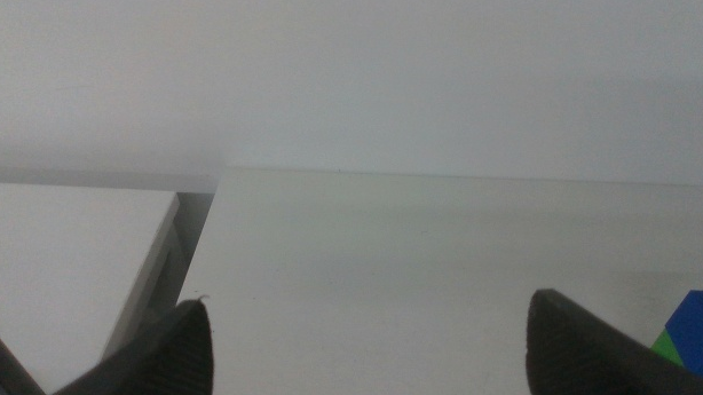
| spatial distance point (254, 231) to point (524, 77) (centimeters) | 39.2 |
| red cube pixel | no red cube in this image |
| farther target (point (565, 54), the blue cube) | point (565, 54) |
